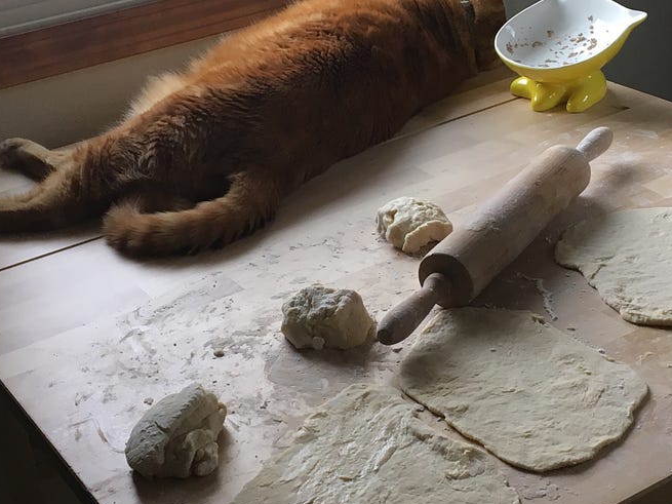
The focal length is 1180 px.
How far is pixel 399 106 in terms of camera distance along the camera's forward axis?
1523 mm

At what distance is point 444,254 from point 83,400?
13.9 inches

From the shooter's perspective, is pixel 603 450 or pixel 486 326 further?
pixel 486 326

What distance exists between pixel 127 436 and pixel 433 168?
572 millimetres

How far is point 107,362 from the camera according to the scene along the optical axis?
1118 millimetres

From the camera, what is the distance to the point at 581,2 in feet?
5.27

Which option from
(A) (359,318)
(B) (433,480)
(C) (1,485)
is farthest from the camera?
(C) (1,485)

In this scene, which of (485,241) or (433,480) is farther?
(485,241)

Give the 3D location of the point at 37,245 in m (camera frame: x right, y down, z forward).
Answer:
(-0.34, -0.01, 1.36)

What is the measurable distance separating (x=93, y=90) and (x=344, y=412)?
2.54 ft

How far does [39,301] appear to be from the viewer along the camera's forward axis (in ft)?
4.05

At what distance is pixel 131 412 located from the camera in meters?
1.04

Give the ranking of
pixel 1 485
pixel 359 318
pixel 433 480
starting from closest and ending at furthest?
pixel 433 480, pixel 359 318, pixel 1 485

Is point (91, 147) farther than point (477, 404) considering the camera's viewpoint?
Yes

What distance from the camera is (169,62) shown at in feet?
5.35

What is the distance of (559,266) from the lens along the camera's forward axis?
1192mm

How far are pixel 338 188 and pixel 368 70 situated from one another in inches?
6.9

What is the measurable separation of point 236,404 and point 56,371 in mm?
193

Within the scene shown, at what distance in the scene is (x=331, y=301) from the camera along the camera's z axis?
1073mm

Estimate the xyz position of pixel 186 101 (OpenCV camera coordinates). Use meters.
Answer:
(-0.18, -0.18, 1.41)

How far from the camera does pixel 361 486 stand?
919 millimetres

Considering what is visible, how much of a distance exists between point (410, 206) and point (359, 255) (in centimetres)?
8

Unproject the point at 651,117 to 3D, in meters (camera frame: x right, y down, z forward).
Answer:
(0.41, -0.17, 1.50)
